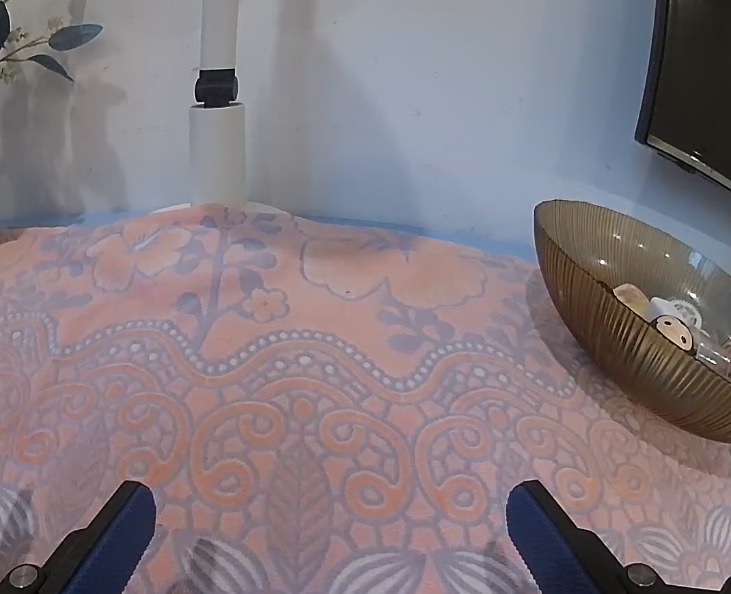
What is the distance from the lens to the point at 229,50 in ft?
0.904

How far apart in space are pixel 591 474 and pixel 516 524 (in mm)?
107

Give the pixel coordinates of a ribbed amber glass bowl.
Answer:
[631,358]

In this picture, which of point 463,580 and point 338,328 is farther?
point 338,328

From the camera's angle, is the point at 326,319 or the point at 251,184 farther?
the point at 251,184

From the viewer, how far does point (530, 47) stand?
33.6cm

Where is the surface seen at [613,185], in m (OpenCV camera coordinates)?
(0.278, -0.135, 0.406)

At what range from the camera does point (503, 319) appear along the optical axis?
28.0 cm

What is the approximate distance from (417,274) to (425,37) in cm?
23.0

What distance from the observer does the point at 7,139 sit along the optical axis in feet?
1.124

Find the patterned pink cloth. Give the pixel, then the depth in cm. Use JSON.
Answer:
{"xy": [324, 358], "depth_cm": 22.3}

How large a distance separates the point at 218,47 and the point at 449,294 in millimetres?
257

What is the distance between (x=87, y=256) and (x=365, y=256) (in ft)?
0.705

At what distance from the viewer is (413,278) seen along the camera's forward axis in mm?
306

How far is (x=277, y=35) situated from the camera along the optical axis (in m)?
0.332

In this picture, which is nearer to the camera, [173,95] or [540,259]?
[540,259]

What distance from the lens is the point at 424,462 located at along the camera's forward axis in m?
0.172

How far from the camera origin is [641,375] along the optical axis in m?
0.183

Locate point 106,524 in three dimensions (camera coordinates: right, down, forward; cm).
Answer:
(-5.7, 4.9, 7.0)
